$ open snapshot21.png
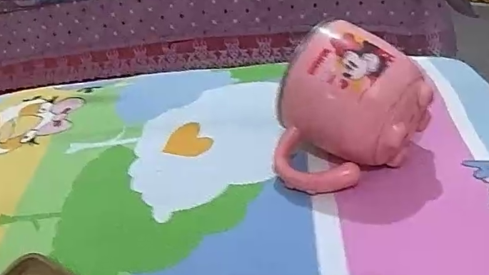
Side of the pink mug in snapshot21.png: right.
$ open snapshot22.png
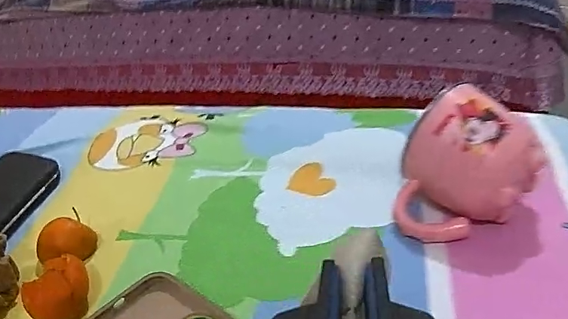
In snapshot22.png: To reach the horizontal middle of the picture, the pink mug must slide left.
